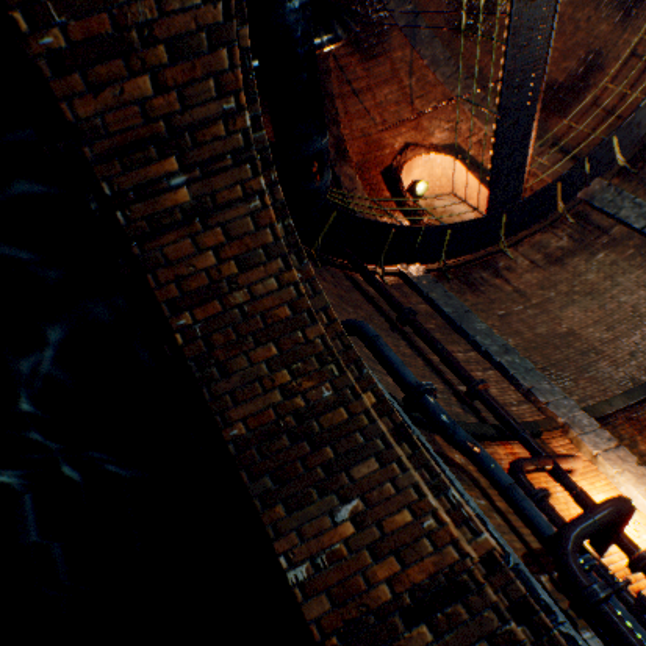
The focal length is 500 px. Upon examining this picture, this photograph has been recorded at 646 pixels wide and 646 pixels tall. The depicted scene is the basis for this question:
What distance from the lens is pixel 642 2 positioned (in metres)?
13.5

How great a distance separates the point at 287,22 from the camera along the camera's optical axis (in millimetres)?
4823

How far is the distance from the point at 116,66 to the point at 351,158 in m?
13.0

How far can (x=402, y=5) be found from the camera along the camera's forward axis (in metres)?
15.1

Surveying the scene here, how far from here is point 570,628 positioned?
114 inches

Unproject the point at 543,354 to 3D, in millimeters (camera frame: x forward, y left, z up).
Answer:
(10060, -4420, -665)

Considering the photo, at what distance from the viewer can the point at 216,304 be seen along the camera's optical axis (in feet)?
8.61

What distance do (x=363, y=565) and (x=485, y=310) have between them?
941 centimetres

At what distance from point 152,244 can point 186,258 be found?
0.18m

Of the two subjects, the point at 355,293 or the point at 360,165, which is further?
the point at 360,165

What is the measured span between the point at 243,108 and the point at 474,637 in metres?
2.59

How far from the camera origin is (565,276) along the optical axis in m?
11.9

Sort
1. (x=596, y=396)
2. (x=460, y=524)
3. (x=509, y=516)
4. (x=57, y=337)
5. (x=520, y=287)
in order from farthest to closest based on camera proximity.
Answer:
1. (x=520, y=287)
2. (x=596, y=396)
3. (x=509, y=516)
4. (x=57, y=337)
5. (x=460, y=524)

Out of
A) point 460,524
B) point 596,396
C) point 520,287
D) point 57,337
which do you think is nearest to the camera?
point 460,524

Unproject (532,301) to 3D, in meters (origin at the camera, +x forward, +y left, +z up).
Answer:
(11.43, -4.73, 0.45)

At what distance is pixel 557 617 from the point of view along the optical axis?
2.87 metres

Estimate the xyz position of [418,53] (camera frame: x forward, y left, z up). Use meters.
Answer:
(15.31, -2.77, 7.74)

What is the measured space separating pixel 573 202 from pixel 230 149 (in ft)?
42.5

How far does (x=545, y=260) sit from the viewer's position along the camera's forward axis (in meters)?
12.4

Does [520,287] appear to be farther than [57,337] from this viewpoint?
Yes

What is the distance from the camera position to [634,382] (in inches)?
374

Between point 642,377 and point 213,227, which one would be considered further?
point 642,377

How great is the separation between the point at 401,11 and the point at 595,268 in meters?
9.22
